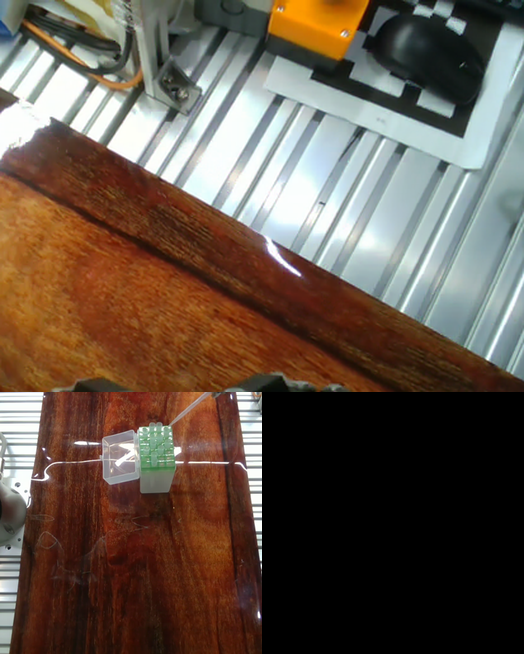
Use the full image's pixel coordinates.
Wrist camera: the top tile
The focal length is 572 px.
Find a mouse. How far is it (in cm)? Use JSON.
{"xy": [427, 46], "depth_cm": 51.3}
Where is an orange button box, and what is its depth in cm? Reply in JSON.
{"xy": [320, 20], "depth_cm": 48.5}
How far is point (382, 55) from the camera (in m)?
0.53
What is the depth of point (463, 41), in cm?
51.8
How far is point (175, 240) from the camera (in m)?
0.50
